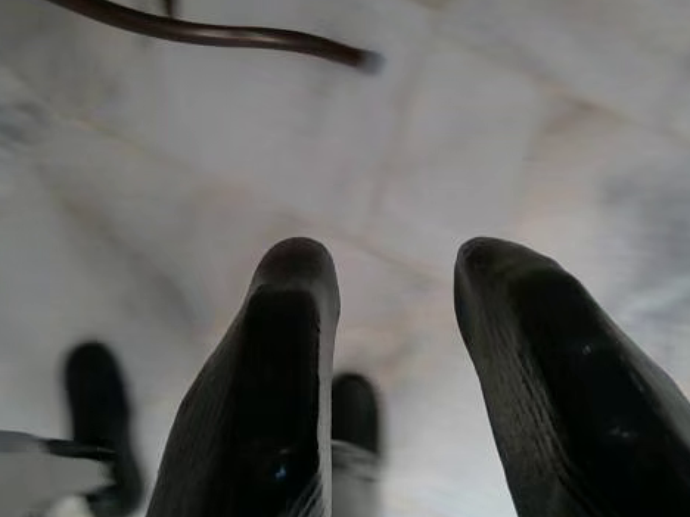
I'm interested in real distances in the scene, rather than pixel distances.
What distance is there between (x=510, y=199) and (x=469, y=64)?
0.169 m

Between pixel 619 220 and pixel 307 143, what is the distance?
0.349 m

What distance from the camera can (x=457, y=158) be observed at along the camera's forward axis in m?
0.656

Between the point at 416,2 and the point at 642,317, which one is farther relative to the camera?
the point at 416,2

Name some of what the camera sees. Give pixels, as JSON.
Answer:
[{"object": "tiled floor", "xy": [481, 93]}]

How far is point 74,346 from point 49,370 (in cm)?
3.9

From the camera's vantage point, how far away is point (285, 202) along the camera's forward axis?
66.7cm

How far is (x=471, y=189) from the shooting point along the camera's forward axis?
65.1 centimetres

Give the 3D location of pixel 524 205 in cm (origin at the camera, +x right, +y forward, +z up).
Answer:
(19.4, 64.5, 5.8)

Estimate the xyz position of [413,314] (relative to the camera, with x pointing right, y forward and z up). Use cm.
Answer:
(7.4, 64.6, -5.9)

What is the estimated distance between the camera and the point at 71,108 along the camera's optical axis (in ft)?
2.467

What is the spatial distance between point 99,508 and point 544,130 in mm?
609

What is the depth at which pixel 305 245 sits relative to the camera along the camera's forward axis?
0.291 feet

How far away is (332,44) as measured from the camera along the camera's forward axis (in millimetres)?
627

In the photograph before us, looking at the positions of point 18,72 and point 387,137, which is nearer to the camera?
point 387,137

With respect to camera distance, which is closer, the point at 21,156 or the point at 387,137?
the point at 387,137

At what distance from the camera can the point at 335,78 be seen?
68.3 centimetres

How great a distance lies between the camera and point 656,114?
0.666 meters
